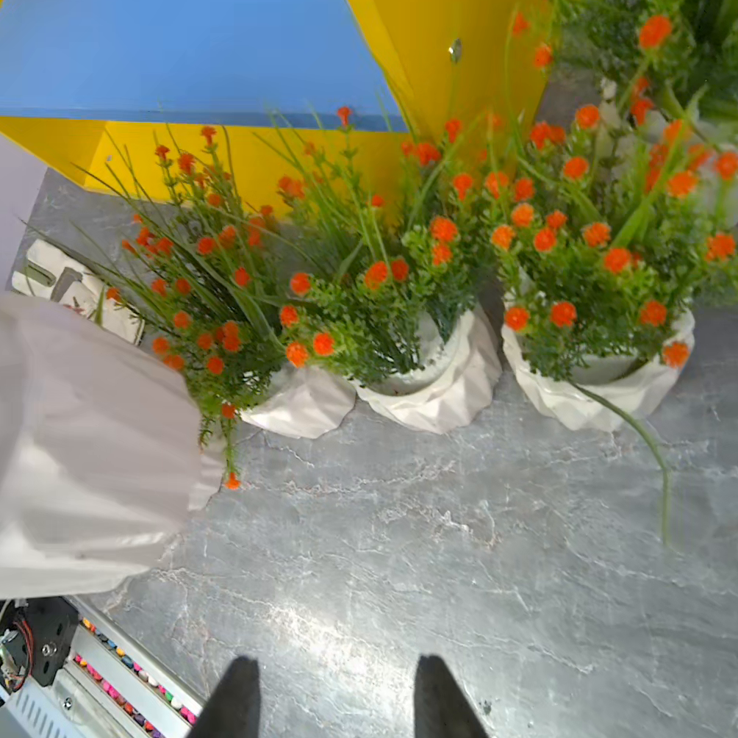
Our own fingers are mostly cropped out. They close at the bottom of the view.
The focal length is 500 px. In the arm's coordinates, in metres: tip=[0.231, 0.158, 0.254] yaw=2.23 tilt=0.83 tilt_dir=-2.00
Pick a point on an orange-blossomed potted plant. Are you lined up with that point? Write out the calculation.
Orange-blossomed potted plant: pixel (379, 317)
Where the gripper would land if it went straight down: (512, 590)
Error right in the image ≈ -0.029 m
Error up in the image ≈ 0.118 m
Image right, in the arm's axes = (cos(yaw), sin(yaw)) = (cos(2.23), sin(2.23)) = (-0.612, 0.790)
Image up, in the arm's axes = (-sin(yaw), cos(yaw)) = (-0.790, -0.612)
Move = error right × image right + error up × image up = -0.029 × (-0.612, 0.790) + 0.118 × (-0.790, -0.612) = (-0.075, -0.095) m
Target = tip + move = (0.231, 0.158) + (-0.075, -0.095) = (0.156, 0.063) m
Length of the move = √((-0.075)² + (-0.095)²) = 0.121 m
Lined up (within 0.02 m)? 0.121 ≥ 0.02, so no
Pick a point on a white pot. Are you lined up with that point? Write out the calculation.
White pot: pixel (644, 387)
Where the gripper would land if it went straight down: (512, 590)
Error right in the image ≈ 0.076 m
Error up in the image ≈ 0.092 m
Image right, in the arm's axes = (cos(yaw), sin(yaw)) = (cos(2.23), sin(2.23)) = (-0.612, 0.790)
Image up, in the arm's axes = (-sin(yaw), cos(yaw)) = (-0.790, -0.612)
Move = error right × image right + error up × image up = 0.076 × (-0.612, 0.790) + 0.092 × (-0.790, -0.612) = (-0.119, 0.004) m
Target = tip + move = (0.231, 0.158) + (-0.119, 0.004) = (0.112, 0.162) m
Length of the move = √((-0.119)² + 0.004²) = 0.119 m
Lined up (within 0.02 m)? 0.119 ≥ 0.02, so no
